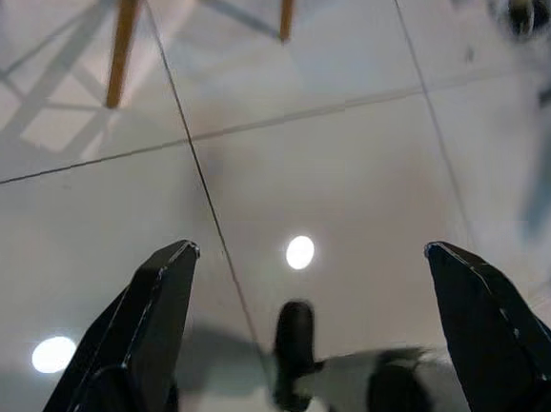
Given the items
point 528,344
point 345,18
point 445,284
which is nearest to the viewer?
point 528,344

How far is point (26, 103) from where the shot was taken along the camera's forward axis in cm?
65.3

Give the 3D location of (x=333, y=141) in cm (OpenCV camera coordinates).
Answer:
(12.9, -14.6, 86.2)

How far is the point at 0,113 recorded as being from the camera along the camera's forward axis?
639 millimetres

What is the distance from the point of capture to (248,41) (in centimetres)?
82.1

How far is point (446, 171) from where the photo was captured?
965 millimetres

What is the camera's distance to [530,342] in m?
0.071

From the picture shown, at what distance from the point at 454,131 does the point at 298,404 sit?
77.2cm

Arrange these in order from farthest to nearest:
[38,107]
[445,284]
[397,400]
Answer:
[38,107], [397,400], [445,284]

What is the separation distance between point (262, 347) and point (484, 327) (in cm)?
68.5

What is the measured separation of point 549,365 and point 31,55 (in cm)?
80.6

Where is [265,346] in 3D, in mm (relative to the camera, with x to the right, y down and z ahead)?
(-19, 262, 722)

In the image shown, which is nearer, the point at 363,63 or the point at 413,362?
the point at 413,362

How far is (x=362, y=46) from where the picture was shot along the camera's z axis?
3.031ft

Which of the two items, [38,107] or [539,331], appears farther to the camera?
[38,107]

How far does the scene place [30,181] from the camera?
2.100 feet

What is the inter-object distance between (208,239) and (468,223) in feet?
2.173

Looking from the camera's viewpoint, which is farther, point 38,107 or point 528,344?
point 38,107

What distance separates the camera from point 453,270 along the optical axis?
98 millimetres

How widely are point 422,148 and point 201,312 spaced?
65.0 cm

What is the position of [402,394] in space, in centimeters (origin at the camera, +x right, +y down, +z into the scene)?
(11.1, 16.4, 33.3)

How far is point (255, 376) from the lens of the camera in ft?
2.324

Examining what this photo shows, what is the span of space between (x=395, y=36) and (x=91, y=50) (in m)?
0.703
